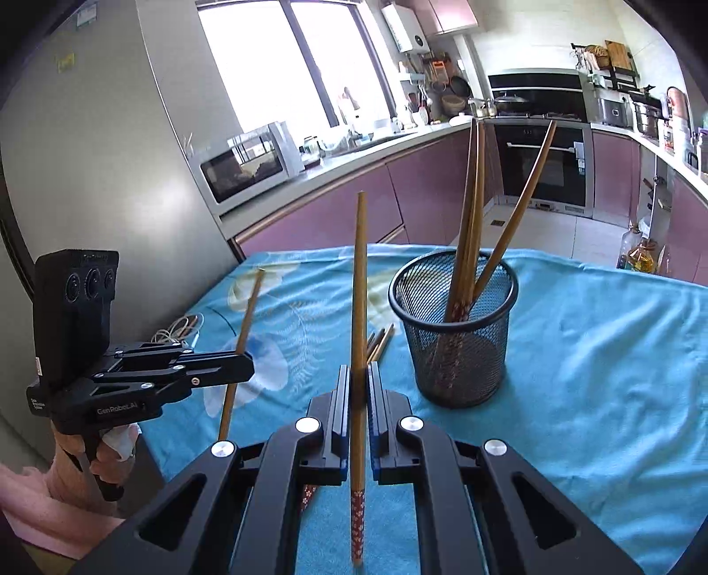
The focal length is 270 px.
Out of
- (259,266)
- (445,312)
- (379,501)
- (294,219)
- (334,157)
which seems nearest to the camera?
(379,501)

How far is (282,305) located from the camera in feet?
1.349

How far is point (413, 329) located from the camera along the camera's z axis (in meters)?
0.173

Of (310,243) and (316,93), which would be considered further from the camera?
(316,93)

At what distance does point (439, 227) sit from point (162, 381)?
1.593 meters

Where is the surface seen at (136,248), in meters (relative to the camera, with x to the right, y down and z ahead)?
(-0.490, -0.129, 0.451)

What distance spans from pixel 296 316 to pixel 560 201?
2359mm

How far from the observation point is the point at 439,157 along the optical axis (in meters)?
1.361

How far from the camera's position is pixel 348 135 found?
4.674ft

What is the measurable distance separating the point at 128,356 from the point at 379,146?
125.8cm

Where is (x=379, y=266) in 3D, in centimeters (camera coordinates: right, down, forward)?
(3.6, -5.8, 40.3)

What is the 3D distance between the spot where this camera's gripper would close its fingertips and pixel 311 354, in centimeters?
19.0

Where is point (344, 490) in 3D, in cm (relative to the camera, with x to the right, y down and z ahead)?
(-0.9, 14.2, 17.5)

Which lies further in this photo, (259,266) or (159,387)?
(259,266)

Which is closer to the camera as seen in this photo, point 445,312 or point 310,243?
point 445,312

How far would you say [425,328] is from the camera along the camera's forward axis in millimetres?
155

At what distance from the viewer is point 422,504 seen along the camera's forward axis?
0.178 feet

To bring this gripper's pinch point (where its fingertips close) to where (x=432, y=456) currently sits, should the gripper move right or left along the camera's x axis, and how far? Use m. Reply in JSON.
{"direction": "right", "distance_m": 0.020}

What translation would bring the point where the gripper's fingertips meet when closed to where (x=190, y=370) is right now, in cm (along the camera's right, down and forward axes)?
(-10.5, 0.4, 1.5)

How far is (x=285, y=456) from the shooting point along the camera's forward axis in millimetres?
65

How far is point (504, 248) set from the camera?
0.164 meters

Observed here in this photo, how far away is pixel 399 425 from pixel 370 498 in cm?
13.5

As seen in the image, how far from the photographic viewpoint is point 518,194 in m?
1.916

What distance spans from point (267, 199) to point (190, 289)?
15.44 inches

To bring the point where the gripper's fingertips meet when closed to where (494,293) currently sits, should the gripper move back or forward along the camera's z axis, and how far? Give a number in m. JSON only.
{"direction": "forward", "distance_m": 0.049}

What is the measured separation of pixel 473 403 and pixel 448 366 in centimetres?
5.3

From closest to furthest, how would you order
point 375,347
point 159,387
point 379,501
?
1. point 159,387
2. point 379,501
3. point 375,347
